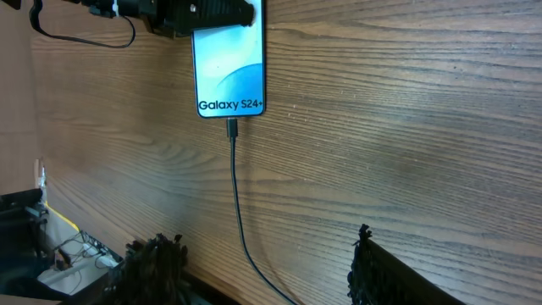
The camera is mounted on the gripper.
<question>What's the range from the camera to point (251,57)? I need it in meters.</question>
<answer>0.297 meters.</answer>
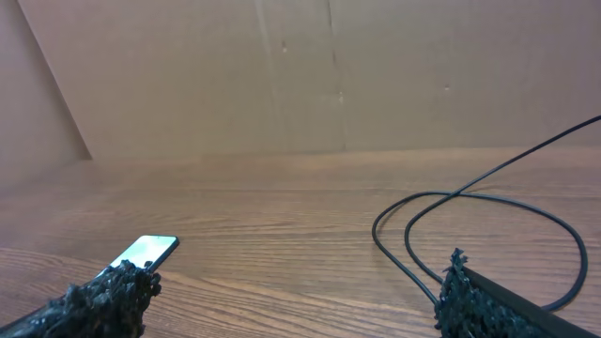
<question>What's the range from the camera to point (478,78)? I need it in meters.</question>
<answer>0.514 meters.</answer>
